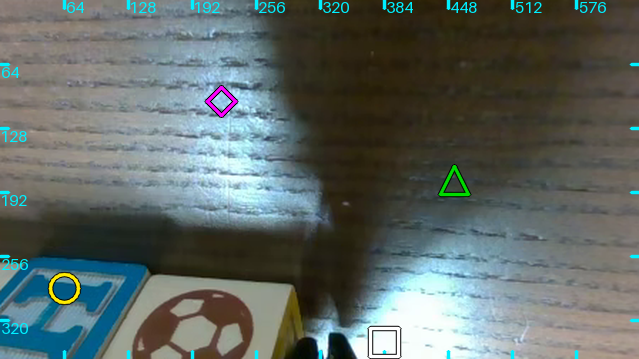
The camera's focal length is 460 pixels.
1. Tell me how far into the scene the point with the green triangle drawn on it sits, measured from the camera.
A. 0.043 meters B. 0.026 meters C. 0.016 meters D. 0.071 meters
D
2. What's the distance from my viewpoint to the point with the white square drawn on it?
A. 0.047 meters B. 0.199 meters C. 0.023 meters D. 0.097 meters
D
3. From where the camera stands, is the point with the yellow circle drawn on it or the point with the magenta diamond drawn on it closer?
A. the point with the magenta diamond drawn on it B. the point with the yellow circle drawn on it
A
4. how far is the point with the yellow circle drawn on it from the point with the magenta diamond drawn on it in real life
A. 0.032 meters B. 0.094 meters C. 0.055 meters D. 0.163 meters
C
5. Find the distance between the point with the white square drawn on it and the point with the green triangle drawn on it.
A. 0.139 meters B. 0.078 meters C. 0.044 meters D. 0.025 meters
C
